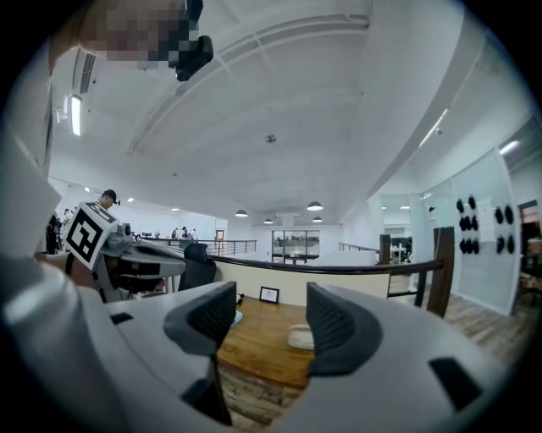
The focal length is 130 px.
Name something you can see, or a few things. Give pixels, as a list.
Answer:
- case [301, 337]

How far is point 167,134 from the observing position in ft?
7.600

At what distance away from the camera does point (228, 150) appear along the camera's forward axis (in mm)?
3225

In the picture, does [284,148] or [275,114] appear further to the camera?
[284,148]

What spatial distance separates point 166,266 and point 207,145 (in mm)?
3850

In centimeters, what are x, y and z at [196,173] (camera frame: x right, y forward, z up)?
(-288.5, 428.4, 167.4)

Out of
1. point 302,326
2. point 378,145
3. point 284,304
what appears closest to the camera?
point 302,326

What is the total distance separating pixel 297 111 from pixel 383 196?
300.9 cm

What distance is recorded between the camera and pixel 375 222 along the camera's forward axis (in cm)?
279.7

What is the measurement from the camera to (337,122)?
2198 millimetres

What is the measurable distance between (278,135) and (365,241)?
3.825 m

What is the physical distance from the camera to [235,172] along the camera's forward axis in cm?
432.8

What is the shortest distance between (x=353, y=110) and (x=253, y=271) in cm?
321.6

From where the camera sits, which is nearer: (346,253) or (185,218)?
(346,253)

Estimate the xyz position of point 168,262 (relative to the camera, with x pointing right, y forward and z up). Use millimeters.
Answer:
(-162, 160, -70)

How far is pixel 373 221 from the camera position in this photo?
2833 millimetres

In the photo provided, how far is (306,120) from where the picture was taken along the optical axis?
89.34 inches

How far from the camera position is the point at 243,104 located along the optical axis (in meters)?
1.913
